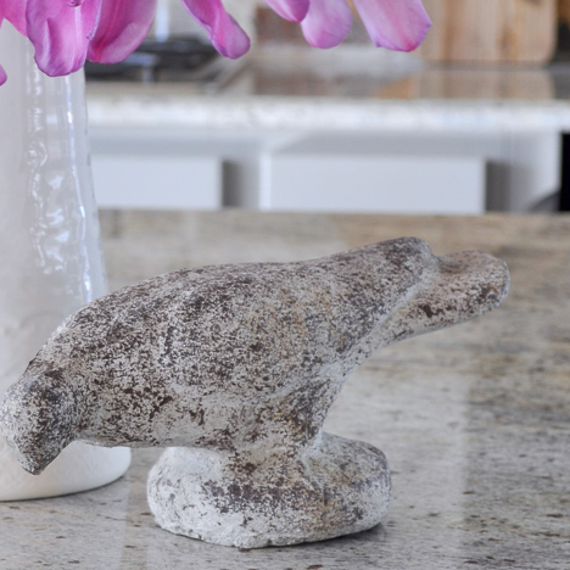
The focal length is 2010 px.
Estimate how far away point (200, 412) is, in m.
0.87
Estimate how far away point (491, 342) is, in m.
1.28
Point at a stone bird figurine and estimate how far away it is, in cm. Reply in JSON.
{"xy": [245, 384], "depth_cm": 86.4}
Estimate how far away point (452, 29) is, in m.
3.11
